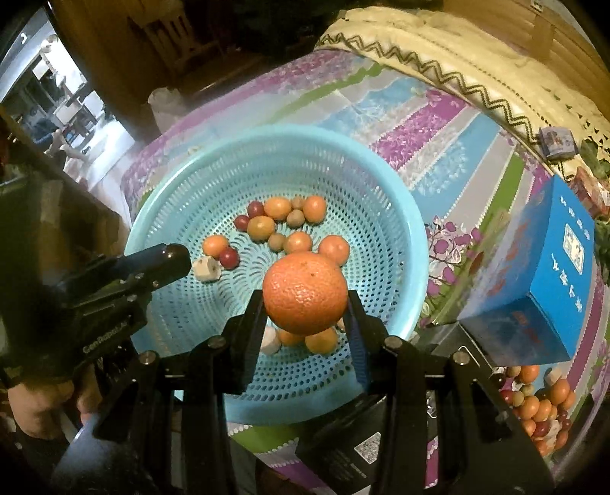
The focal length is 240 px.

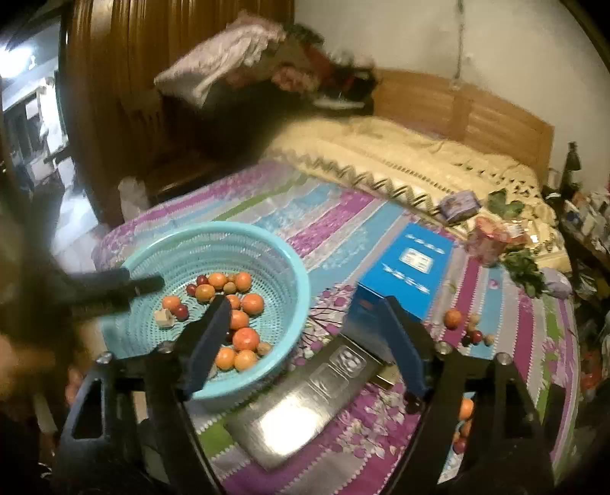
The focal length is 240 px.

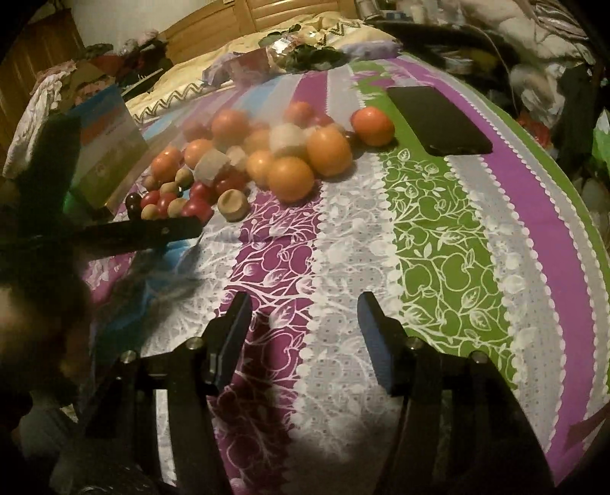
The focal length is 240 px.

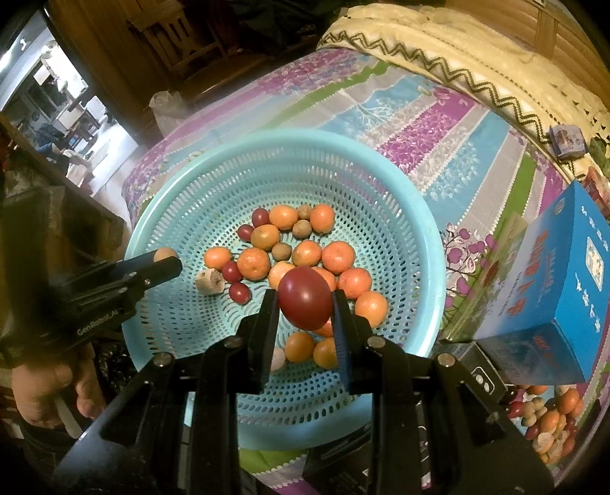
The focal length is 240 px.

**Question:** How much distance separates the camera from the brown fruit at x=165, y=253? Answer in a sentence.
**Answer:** Looking through the camera, the brown fruit at x=165, y=253 is about 7.1in away.

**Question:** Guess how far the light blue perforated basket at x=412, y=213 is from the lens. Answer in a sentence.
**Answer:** From the lens, the light blue perforated basket at x=412, y=213 is about 8.0in away.

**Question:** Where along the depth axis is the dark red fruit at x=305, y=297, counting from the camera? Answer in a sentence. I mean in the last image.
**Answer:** In camera coordinates, the dark red fruit at x=305, y=297 has a depth of 4.3in.

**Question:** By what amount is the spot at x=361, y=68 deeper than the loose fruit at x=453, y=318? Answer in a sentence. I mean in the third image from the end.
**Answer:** Relative to the loose fruit at x=453, y=318, the spot at x=361, y=68 is further back by 38.5in.

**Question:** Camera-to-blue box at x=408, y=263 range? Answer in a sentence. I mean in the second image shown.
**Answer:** The depth of the blue box at x=408, y=263 is 10.3in.

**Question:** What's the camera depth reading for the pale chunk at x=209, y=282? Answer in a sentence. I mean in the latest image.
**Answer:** The z-distance from the camera to the pale chunk at x=209, y=282 is 11.2in.

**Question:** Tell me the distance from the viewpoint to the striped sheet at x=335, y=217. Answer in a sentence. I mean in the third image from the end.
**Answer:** The image puts the striped sheet at x=335, y=217 at a depth of 26.8in.

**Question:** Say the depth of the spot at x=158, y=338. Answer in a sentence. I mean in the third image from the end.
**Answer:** The distance between the lens and the spot at x=158, y=338 is 13.7in.

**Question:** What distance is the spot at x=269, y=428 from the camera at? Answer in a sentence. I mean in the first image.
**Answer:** The distance between the lens and the spot at x=269, y=428 is 8.9in.

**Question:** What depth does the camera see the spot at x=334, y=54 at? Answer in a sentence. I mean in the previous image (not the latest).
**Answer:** Along the camera's viewing axis, the spot at x=334, y=54 is 17.4in out.

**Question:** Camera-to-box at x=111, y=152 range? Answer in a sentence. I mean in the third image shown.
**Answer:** The z-distance from the camera to the box at x=111, y=152 is 10.4in.

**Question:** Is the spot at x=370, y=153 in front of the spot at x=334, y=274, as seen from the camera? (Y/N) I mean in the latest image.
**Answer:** Y

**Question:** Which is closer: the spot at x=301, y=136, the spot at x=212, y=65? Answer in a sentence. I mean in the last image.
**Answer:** Between the spot at x=301, y=136 and the spot at x=212, y=65, the lens is nearest to the spot at x=301, y=136.

